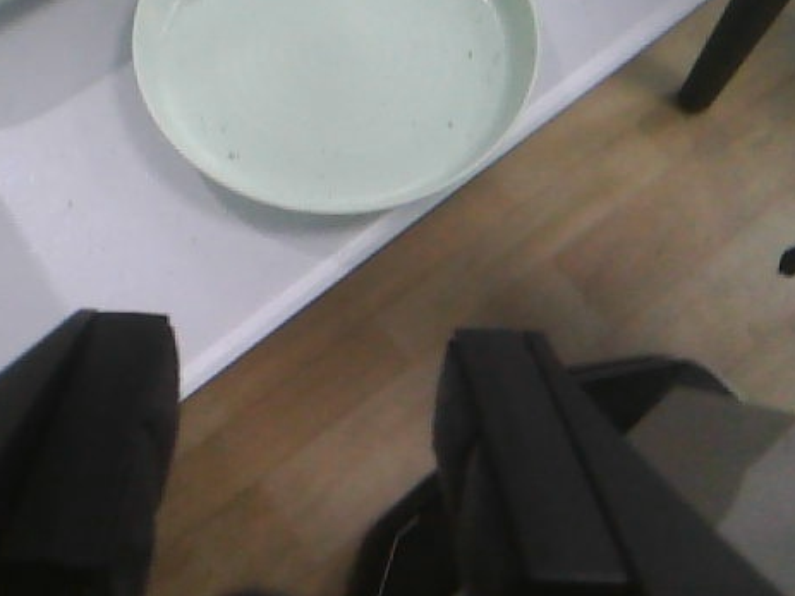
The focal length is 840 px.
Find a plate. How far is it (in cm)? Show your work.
Location: (335, 33)
Opposite edges: (134, 47), (536, 47)
Size in pixels = 536 - 134 = 402 px
Real size ≈ 18.4 cm
Depth = focal length × real size / size in pixels = 840 × 18.4 / 402 = 38.4 cm
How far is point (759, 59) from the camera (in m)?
1.27
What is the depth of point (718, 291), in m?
1.14
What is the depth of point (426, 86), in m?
0.39
